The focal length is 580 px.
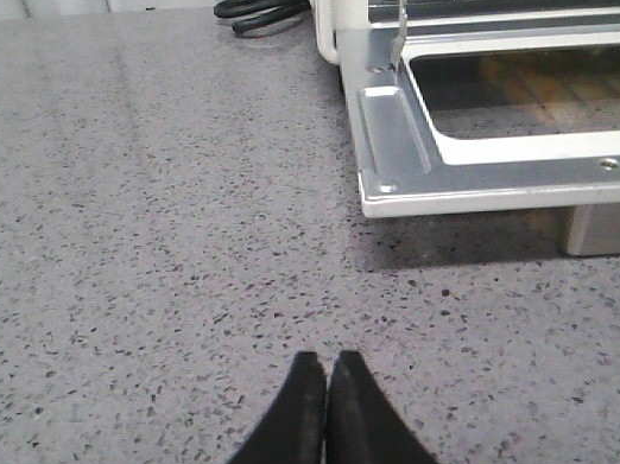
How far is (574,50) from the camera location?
12.00 inches

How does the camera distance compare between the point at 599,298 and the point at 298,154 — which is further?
the point at 298,154

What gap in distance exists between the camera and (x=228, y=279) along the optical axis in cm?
21.9

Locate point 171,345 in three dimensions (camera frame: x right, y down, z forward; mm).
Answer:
(-45, 37, 194)

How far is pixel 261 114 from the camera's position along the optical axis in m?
0.34

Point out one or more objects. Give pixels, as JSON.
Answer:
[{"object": "black cable", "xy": [263, 11]}]

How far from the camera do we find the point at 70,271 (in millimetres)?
233

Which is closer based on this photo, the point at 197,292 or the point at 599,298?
the point at 599,298

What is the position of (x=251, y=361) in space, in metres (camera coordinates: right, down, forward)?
(-0.018, 0.041, 0.185)

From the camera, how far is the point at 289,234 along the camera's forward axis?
9.42 inches

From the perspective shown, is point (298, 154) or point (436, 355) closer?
point (436, 355)

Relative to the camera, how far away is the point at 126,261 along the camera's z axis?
0.768ft

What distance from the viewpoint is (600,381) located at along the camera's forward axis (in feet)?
0.55

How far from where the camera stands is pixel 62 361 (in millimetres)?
193

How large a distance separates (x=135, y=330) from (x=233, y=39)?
1.059 feet

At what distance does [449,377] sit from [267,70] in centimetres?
28.6

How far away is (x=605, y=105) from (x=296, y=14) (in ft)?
0.91

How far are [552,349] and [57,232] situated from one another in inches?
7.95
